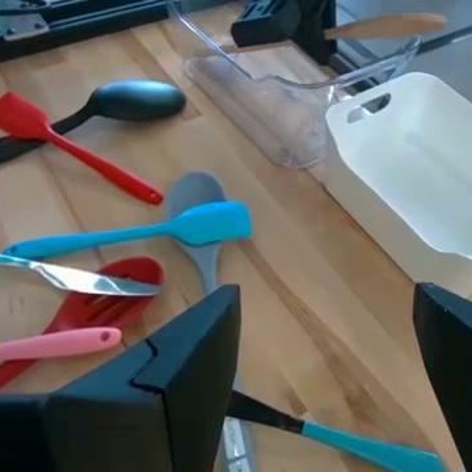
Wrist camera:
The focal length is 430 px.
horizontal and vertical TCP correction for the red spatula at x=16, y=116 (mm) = left 285, up 16
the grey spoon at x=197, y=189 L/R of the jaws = left
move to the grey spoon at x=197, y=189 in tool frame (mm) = left 99, down 43, forward 278
